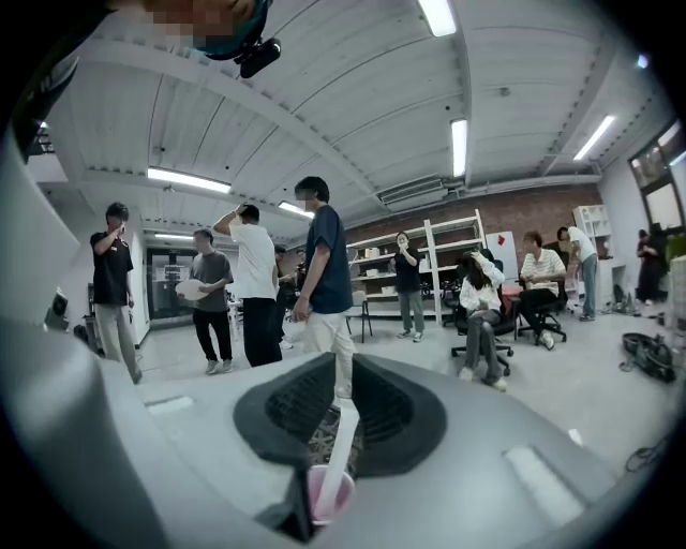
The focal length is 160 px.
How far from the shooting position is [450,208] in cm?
313.8

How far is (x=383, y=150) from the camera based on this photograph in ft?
6.999

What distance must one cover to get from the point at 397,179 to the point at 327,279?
3.034 metres

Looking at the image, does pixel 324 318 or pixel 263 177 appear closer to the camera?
pixel 324 318

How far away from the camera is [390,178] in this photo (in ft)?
9.466

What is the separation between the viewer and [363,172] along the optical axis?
267.6 cm

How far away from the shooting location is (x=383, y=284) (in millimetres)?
3895

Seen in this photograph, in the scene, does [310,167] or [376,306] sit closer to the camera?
[310,167]

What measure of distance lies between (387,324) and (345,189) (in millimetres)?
2971

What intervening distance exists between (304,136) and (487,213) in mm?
3742

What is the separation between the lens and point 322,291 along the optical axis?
897mm

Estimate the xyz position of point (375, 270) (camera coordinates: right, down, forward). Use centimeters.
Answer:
(70.9, -7.0, 356.8)

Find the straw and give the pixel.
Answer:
[338, 450]

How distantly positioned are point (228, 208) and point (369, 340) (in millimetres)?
4116

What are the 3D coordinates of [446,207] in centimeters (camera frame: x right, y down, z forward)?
(235.1, -152.7, 319.3)

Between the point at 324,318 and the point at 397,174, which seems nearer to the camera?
the point at 324,318

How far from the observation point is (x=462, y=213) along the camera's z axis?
2995mm

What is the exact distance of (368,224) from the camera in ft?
14.362
